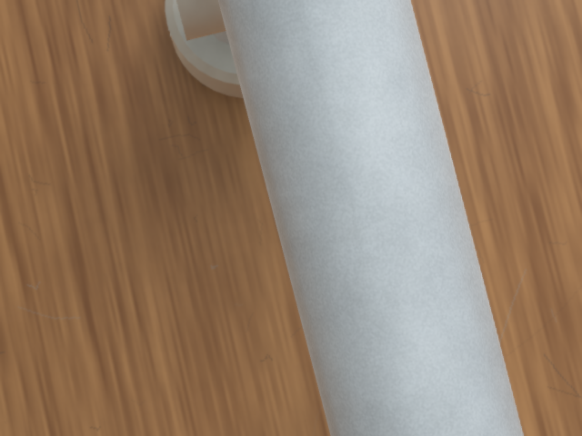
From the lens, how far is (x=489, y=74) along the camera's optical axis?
0.79 meters

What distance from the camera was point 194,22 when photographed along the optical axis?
67.0 centimetres

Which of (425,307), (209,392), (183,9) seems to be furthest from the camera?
(209,392)

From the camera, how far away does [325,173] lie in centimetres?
37.4

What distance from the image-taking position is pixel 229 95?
0.78 meters

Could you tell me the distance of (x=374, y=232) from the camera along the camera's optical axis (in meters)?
0.37

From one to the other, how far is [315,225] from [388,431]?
0.167 feet

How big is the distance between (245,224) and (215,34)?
0.09 meters

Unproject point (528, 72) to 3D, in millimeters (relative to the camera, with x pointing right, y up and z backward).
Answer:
(116, 71, -786)

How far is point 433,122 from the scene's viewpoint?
0.38 metres

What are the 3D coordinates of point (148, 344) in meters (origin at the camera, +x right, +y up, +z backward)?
(-0.068, -0.060, -0.766)

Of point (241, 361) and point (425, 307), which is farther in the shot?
point (241, 361)

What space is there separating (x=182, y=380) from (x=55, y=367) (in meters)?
0.06

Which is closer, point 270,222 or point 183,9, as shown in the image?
point 183,9

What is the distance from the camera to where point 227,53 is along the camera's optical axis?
0.75 meters

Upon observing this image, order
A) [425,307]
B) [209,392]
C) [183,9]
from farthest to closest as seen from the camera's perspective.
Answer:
[209,392] → [183,9] → [425,307]

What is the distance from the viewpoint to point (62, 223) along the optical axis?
0.78 m

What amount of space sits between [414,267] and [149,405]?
40.8cm

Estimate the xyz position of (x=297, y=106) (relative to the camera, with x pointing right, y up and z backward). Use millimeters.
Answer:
(2, 26, -375)

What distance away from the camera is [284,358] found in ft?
2.51

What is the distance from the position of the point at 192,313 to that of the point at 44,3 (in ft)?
0.56

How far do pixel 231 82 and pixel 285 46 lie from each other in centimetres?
38.0
